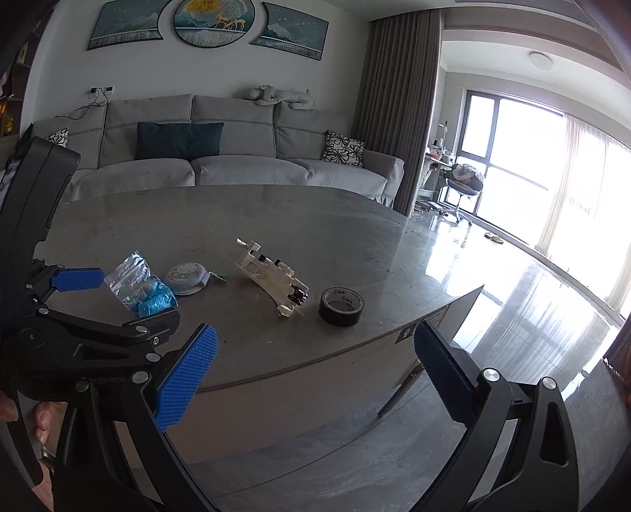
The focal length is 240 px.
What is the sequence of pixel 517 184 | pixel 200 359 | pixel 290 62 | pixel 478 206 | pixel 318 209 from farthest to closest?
pixel 478 206, pixel 517 184, pixel 290 62, pixel 318 209, pixel 200 359

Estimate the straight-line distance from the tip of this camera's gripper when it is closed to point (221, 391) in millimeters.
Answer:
107

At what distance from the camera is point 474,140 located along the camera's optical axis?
9.628 ft

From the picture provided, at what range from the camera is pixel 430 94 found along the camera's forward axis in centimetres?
164.5

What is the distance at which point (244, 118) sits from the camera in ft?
5.538

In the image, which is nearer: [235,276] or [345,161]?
[235,276]

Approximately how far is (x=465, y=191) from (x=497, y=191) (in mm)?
816

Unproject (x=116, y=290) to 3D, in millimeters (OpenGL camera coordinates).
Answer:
(-193, -31, -175)

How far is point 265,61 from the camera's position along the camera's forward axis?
5.473 ft

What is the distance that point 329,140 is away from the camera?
6.725ft

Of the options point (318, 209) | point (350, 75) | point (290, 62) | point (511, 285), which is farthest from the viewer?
point (350, 75)

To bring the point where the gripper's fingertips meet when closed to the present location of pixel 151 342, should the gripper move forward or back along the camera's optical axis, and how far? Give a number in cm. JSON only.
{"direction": "back", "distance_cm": 3.2}

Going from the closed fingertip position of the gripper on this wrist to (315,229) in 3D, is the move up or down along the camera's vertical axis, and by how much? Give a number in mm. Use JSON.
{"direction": "up", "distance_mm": 96}

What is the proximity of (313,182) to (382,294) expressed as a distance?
1.367 metres

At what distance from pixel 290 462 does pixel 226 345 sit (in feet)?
1.379

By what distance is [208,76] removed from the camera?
4.890 ft

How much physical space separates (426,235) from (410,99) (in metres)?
2.005

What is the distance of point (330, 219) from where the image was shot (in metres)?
0.561

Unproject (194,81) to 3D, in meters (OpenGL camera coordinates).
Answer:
(-1.022, 1.506, -1.449)

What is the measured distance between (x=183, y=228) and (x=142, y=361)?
1.220ft

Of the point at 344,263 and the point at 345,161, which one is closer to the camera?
the point at 344,263

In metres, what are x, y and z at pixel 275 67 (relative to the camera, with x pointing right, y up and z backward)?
(-0.380, 1.821, -1.740)

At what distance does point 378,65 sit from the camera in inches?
78.19

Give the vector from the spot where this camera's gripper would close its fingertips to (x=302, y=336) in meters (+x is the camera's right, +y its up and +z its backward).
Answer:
(-0.014, -0.040, -0.101)

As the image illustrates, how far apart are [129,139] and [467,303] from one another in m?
2.022

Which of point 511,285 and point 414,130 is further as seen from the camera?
point 414,130

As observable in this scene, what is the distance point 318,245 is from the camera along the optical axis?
419mm
